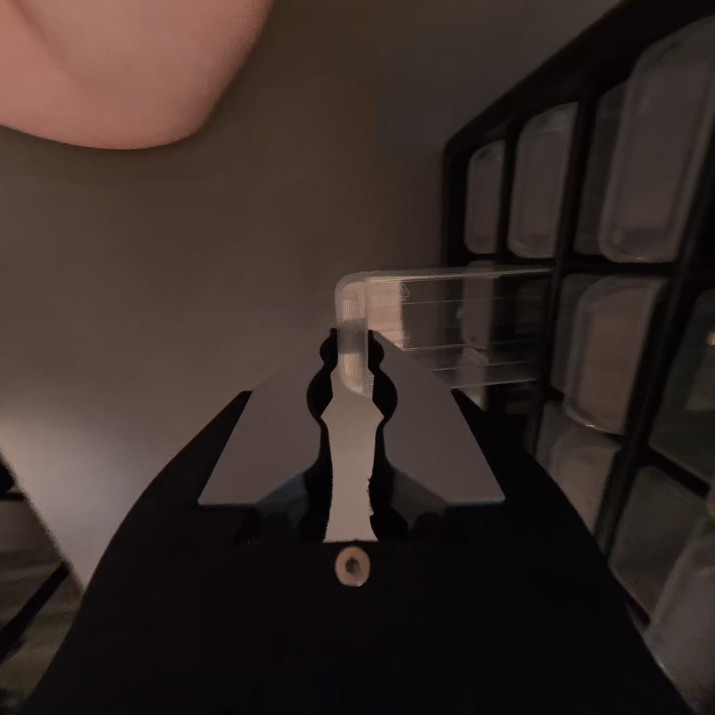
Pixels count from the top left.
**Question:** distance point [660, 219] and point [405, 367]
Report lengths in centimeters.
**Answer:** 8.4 cm

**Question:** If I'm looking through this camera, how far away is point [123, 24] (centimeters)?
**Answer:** 10.4 cm

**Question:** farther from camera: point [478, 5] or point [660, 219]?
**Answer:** point [478, 5]

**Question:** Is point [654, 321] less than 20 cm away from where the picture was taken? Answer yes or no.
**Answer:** yes

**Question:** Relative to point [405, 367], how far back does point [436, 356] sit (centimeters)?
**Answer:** 6.3 cm

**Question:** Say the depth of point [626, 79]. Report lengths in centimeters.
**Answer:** 9.5 cm

